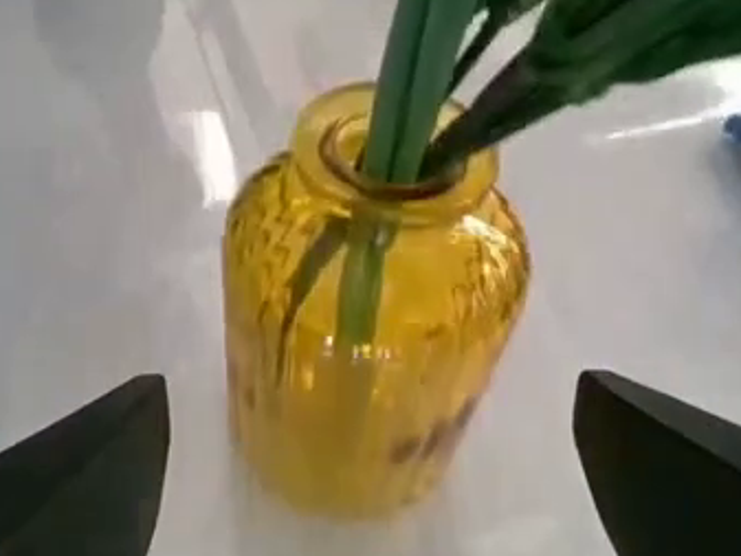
remaining end effector advance to the vase at pixel (x=348, y=409) (centimetres) = 2.7
